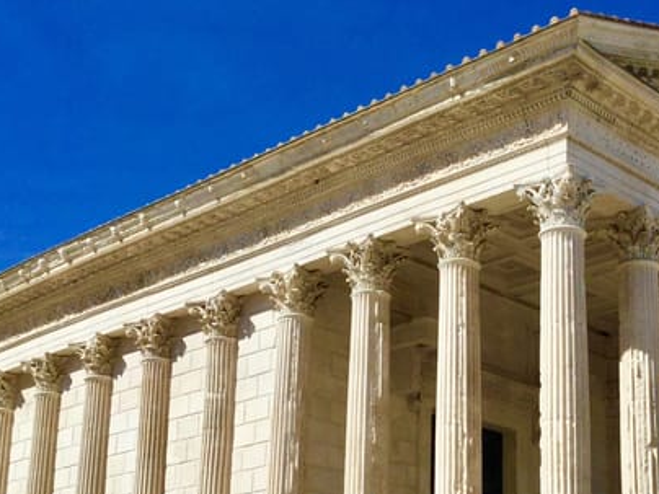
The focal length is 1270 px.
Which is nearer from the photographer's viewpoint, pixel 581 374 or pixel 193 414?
pixel 581 374

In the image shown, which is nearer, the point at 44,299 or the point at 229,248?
the point at 229,248

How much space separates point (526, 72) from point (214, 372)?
8.45 m

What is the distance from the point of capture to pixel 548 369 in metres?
18.1

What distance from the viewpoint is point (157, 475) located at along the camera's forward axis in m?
24.5

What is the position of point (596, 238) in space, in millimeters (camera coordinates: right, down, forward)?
(4939, -160, 23227)

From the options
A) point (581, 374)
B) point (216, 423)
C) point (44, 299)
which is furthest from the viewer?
point (44, 299)

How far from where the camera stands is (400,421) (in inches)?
973

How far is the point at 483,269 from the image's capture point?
25.2 m

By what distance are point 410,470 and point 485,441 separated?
2695 mm

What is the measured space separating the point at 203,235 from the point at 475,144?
22.9 feet

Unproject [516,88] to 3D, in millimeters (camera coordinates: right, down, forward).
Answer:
(2843, -2403, 19289)

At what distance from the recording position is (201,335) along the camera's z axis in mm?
25018

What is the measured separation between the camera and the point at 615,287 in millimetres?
26432

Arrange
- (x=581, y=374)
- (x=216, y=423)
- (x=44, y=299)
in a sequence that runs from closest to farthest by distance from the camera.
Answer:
(x=581, y=374) → (x=216, y=423) → (x=44, y=299)

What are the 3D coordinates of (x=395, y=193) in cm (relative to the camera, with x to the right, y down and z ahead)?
(110, -89, 2114)

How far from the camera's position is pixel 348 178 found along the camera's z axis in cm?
2202

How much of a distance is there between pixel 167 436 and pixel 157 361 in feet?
4.92

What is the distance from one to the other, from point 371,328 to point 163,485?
6.22m

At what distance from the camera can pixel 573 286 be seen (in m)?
18.3

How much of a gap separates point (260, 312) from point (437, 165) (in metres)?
5.02

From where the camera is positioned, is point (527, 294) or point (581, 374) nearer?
point (581, 374)

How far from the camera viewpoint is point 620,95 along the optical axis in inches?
769
